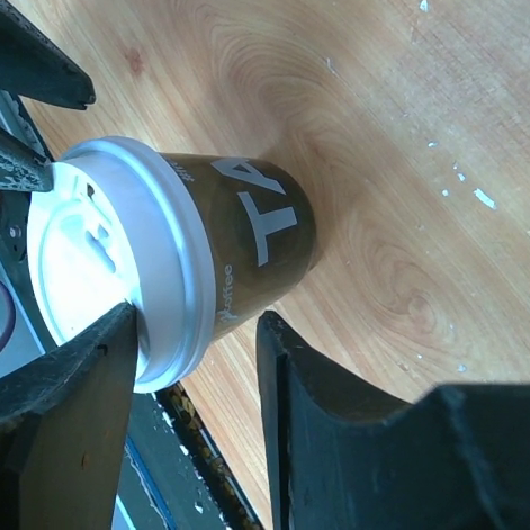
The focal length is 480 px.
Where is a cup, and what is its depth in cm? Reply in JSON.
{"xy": [176, 232], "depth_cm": 13.8}
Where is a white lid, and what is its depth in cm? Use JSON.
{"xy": [119, 248], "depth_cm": 13.9}
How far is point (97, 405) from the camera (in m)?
0.102
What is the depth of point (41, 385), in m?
0.086
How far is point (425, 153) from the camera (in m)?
0.177
